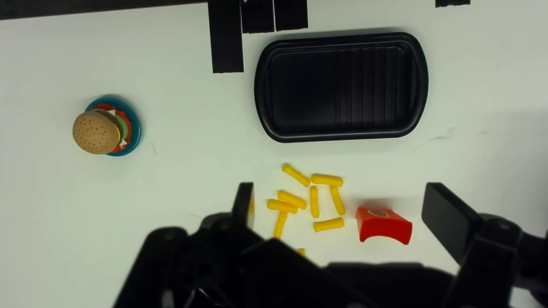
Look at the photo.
lens-to-red packet at <384, 226> distance: 48.1 cm.
range to the spot at <519, 251>: 9.8 cm.
camera-to-spot at <215, 43> distance: 50.0 cm.
the spot at <301, 99> z distance from camera: 49.6 cm.
the spot at <108, 188> vs the spot at <342, 54> closest: The spot at <342, 54>.
